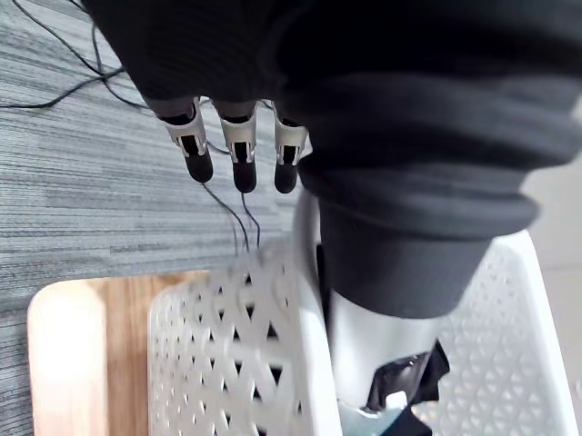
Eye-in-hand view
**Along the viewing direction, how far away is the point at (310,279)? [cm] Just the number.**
7.9

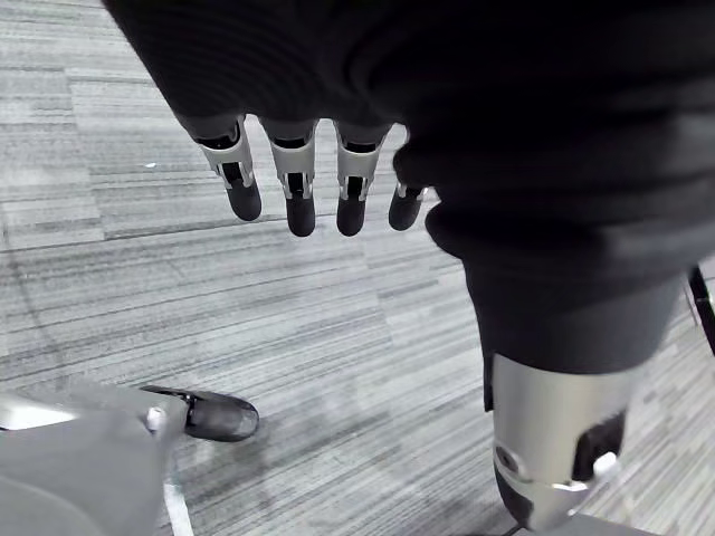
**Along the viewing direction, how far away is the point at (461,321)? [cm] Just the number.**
75.6

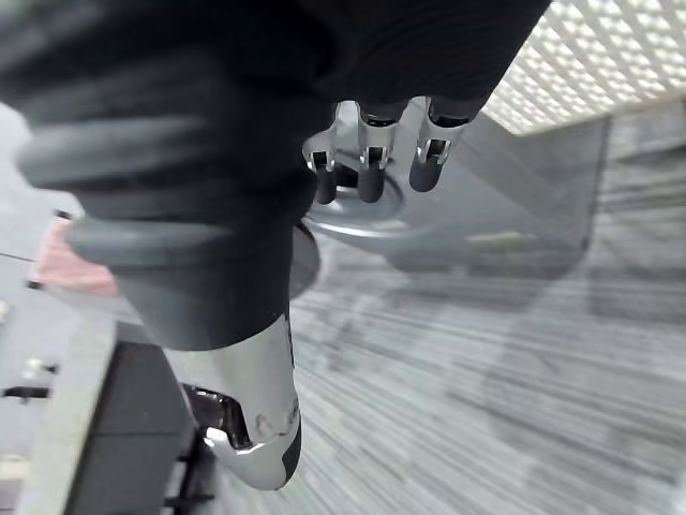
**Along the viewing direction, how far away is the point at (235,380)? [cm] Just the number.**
7.2

